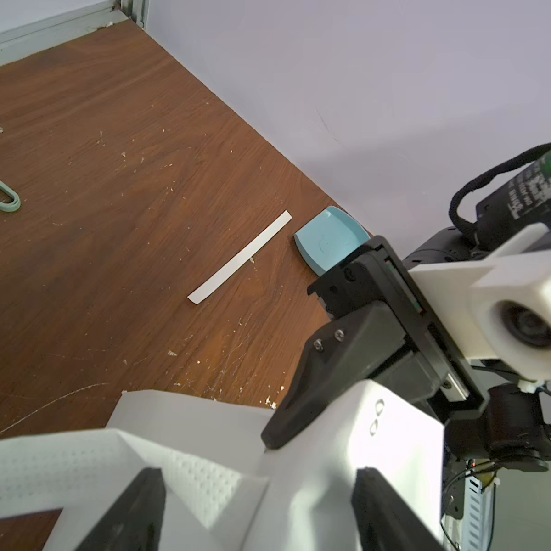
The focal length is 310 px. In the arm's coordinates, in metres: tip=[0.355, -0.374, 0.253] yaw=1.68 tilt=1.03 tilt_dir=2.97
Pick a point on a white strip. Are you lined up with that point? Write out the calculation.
White strip: at (261, 239)
Going straight down, the gripper lands at: (238, 475)
Gap right in the image: about 0.105 m
Gap up in the image: about 0.281 m
Image right, in the arm's axes = (cos(yaw), sin(yaw)) = (cos(1.68), sin(1.68)) = (-0.109, 0.994)
Image up, in the arm's axes = (-sin(yaw), cos(yaw)) = (-0.994, -0.109)
Move = gap right * image right + gap up * image up = 0.105 * (-0.109, 0.994) + 0.281 * (-0.994, -0.109) = (-0.291, 0.074) m
Target = tip + move = (0.355, -0.374) + (-0.291, 0.074) = (0.064, -0.300) m
Distance to move = sqrt((-0.291)^2 + 0.074^2) = 0.300 m
Lined up (within 0.02 m)? 0.300 >= 0.02, so no
